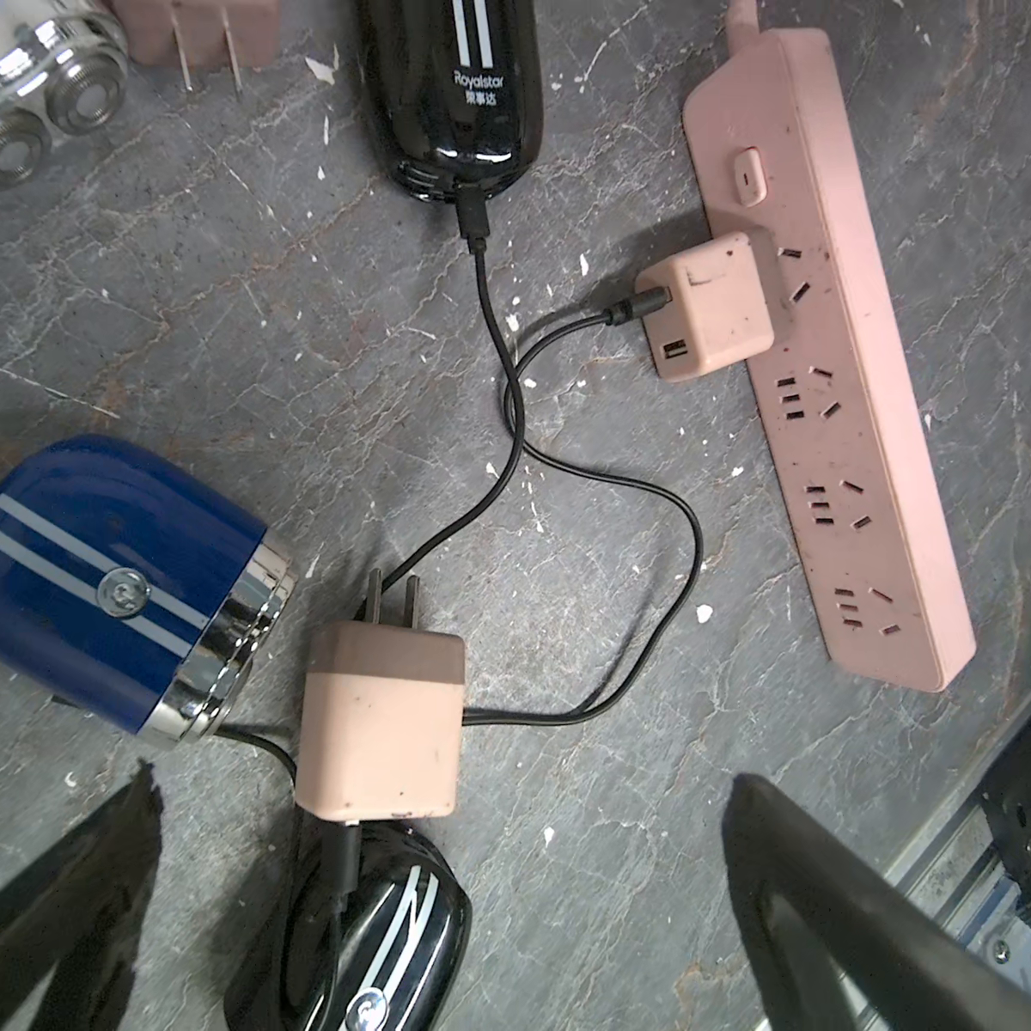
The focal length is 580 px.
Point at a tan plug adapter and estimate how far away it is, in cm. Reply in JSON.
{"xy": [385, 696], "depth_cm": 14.9}
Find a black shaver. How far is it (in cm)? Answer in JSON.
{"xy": [454, 70], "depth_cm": 16.1}
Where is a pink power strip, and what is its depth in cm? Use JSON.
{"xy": [768, 131], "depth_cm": 20.0}
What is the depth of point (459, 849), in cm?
19.2
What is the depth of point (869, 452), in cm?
20.6
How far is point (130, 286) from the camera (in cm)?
16.0
